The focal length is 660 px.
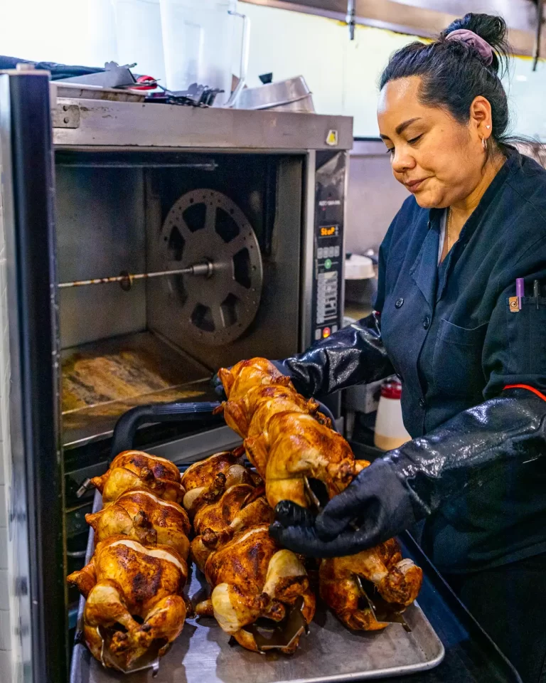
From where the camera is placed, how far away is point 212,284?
7.75ft

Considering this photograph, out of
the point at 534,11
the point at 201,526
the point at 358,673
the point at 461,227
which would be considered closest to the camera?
the point at 358,673

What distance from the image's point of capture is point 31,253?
29.5 inches

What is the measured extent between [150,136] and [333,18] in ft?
6.53

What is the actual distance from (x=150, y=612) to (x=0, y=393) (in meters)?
0.44

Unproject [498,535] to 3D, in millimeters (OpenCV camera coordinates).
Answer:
(497, 427, 1443)

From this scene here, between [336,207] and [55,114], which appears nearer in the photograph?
[55,114]

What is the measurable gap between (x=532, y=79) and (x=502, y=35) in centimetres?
329

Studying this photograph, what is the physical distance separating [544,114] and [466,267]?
3720 mm

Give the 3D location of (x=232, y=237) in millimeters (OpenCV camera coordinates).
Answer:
(-141, -358, 2268)

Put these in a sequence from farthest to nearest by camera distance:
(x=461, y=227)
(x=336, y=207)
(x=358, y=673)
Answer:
(x=336, y=207) > (x=461, y=227) > (x=358, y=673)

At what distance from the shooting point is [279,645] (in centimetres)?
107

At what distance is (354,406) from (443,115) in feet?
4.52

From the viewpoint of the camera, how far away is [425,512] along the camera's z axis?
3.67 ft

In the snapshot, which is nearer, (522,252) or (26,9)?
(522,252)

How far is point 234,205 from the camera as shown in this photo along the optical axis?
7.17 feet

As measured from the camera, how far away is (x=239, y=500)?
1.31 metres

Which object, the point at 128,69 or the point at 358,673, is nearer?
the point at 358,673

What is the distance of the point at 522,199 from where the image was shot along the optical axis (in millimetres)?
1382

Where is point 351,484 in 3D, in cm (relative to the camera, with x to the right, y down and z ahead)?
(13, 24, 108)

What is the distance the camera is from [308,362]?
1.74 metres

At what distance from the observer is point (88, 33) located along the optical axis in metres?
2.42

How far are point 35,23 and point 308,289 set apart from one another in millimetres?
1357
